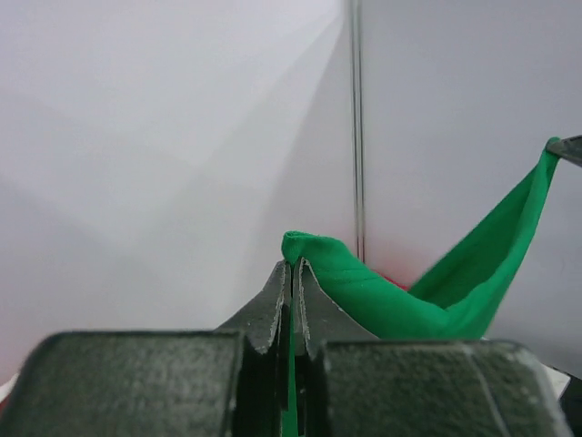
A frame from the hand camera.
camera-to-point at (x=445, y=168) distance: 98.0 cm.
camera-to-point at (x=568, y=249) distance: 79.7 cm.
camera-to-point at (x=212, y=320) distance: 100.0 cm.
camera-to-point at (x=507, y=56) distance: 79.7 cm.
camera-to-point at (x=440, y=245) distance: 106.1 cm.
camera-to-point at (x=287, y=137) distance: 102.4 cm.
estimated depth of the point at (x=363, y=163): 120.4 cm.
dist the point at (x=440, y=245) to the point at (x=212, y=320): 70.0 cm.
